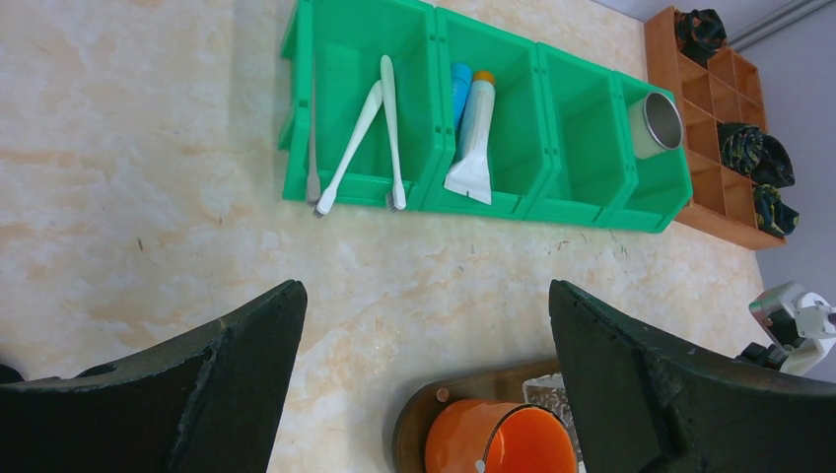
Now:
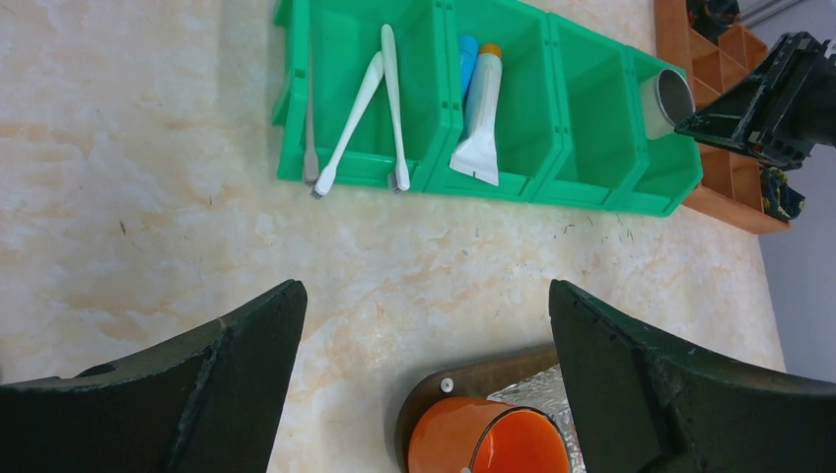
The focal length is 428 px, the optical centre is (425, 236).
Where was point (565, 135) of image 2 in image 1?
[554, 156]
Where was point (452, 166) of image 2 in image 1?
[447, 186]
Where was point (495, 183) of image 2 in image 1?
[488, 202]
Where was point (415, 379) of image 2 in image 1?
[412, 390]
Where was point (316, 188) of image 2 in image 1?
[318, 208]
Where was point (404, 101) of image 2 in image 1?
[401, 126]
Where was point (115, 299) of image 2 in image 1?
[132, 310]
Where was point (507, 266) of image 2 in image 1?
[502, 281]
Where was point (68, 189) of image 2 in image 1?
[92, 210]
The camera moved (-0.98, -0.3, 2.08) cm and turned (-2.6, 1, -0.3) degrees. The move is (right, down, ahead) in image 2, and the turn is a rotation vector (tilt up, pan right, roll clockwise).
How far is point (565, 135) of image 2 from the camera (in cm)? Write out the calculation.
Match in image 1: (554, 156)
Lens distortion: small
Without the rotation = (554, 156) rotated by (2.6, -1, 0.3) degrees = (548, 137)
Parallax in x = 548 − 565 = -17 px
Pixels from centre = 548 − 425 = 123 px
Depth = (focal length × move right − pixels from centre × move ahead) / parallax = (428 × (-0.98) − 123 × 2.08) / (-17) = (-419.44 − 255.84) / (-17) = -675.28 / (-17) = 39.7 cm
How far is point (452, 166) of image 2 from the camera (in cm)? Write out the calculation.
Match in image 1: (447, 186)
Lens distortion: small
Without the rotation = (447, 186) rotated by (2.6, -1, 0.3) degrees = (440, 166)
Parallax in x = 440 − 452 = -12 px
Pixels from centre = 440 − 425 = 15 px
Depth = (focal length × move right − pixels from centre × move ahead) / parallax = (428 × (-0.98) − 15 × 2.08) / (-12) = (-419.44 − 31.2) / (-12) = -450.64 / (-12) = 37.6 cm
